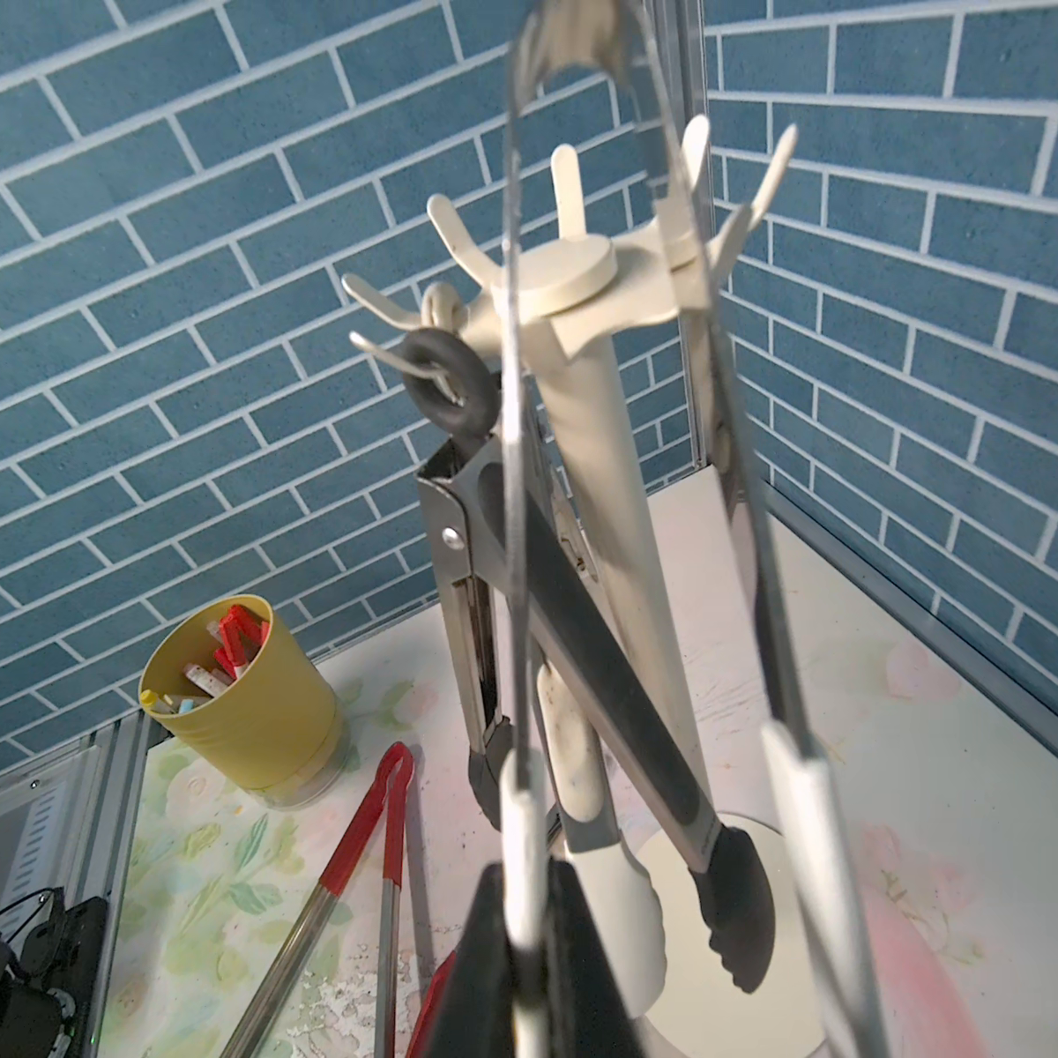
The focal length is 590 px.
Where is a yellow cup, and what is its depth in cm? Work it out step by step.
Position in the image: (267, 733)
Opposite edges: (181, 624), (317, 795)
Apparent size = sqrt((317 - 181)^2 + (795 - 624)^2) = 218 px
Physical size ≈ 18.9 cm
Depth = focal length * physical size / apparent size = 590 * 18.9 / 218 = 51.2 cm
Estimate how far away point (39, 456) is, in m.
0.524
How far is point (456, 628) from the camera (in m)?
0.167
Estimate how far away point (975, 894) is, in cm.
37.1
